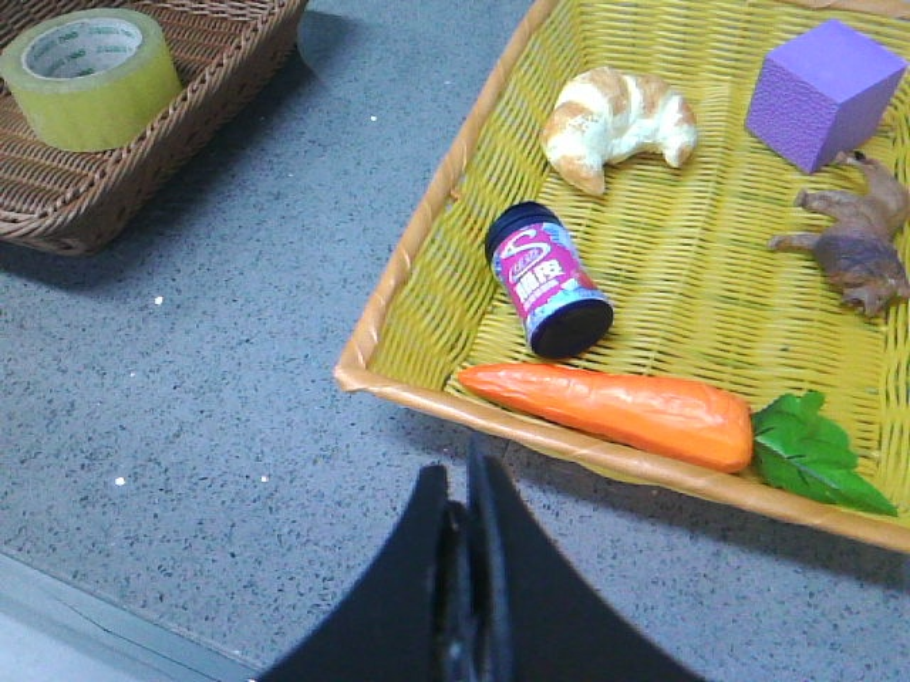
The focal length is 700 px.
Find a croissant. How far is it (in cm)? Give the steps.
Position in the image: (619, 127)
Edges: (544, 149), (685, 101)
Apparent span = sqrt((685 - 544)^2 + (149 - 101)^2) = 149 px
Actual span ≈ 9.6 cm
Depth = focal length * actual span / apparent span = 700 * 9.6 / 149 = 45.1 cm
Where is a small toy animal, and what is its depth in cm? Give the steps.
Position in the image: (853, 246)
Edges: (805, 190), (901, 261)
Apparent span = sqrt((901 - 805)^2 + (261 - 190)^2) = 119 px
Actual span ≈ 6.6 cm
Depth = focal length * actual span / apparent span = 700 * 6.6 / 119 = 38.8 cm
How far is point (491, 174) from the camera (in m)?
0.437
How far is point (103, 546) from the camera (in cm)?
33.5
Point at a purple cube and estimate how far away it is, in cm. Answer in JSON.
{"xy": [828, 95], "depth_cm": 41.7}
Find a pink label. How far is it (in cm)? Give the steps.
Position in the image: (548, 279)
Edges: (503, 212), (584, 351)
Apparent span = sqrt((584 - 503)^2 + (351 - 212)^2) = 161 px
Actual span ≈ 8.8 cm
Depth = focal length * actual span / apparent span = 700 * 8.8 / 161 = 38.3 cm
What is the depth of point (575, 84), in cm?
45.9
